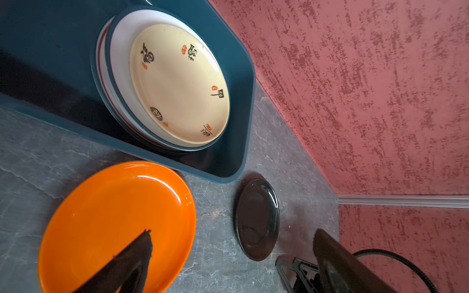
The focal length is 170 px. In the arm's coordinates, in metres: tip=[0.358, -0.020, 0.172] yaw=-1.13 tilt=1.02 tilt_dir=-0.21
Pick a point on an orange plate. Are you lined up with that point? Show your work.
Orange plate: pixel (114, 223)
Spot straight below the gripper: (139, 217)
Gap right in the image ≈ -0.025 m
Gap up in the image ≈ -0.002 m
Image right, in the arm's axes = (cos(yaw), sin(yaw)) = (cos(-1.13), sin(-1.13)) = (0.427, -0.904)
Image up, in the arm's axes = (-sin(yaw), cos(yaw)) = (0.904, 0.427)
Move = gap right × image right + gap up × image up = -0.025 × (0.427, -0.904) + (-0.002) × (0.904, 0.427) = (-0.012, 0.022) m
Target = tip + move = (0.358, -0.020) + (-0.012, 0.022) = (0.346, 0.002) m
Distance to move = √((-0.012)² + 0.022²) = 0.025 m
Lined up (within 0.02 m)? 0.025 ≥ 0.02, so no
